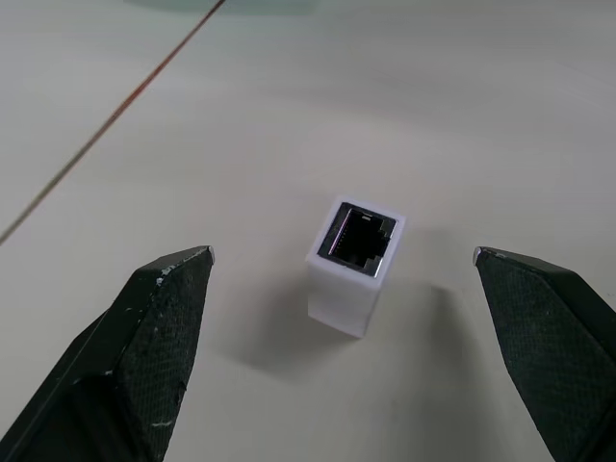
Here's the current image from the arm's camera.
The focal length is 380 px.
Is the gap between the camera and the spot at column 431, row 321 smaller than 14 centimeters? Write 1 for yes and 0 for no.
1
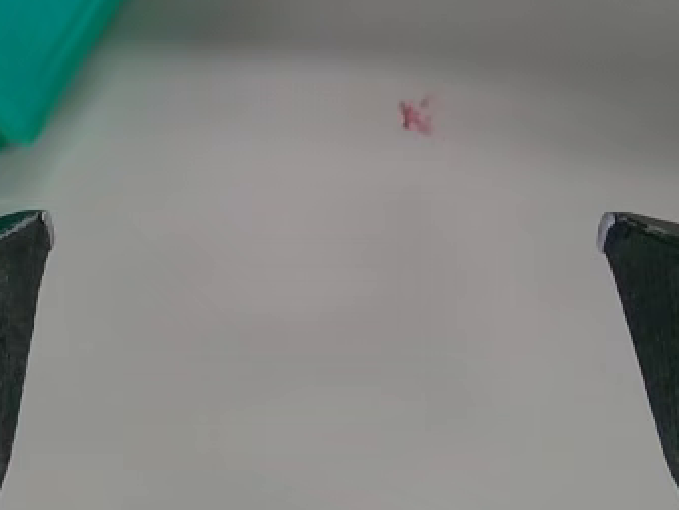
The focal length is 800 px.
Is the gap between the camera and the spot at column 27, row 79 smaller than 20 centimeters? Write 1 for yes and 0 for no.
1
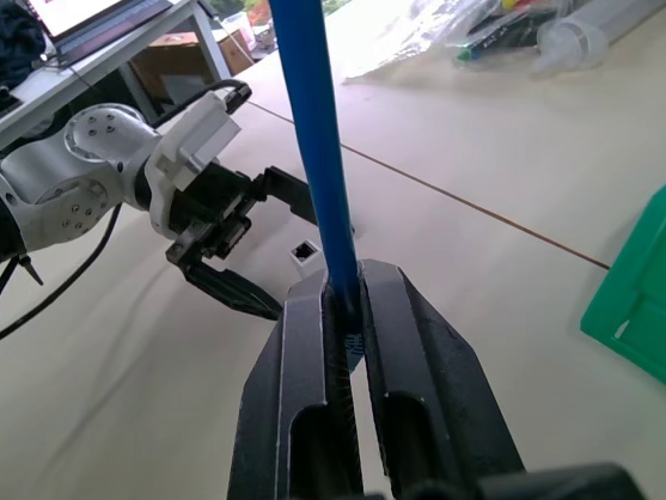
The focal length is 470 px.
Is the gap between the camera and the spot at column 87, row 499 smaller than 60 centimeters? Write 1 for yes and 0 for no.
1
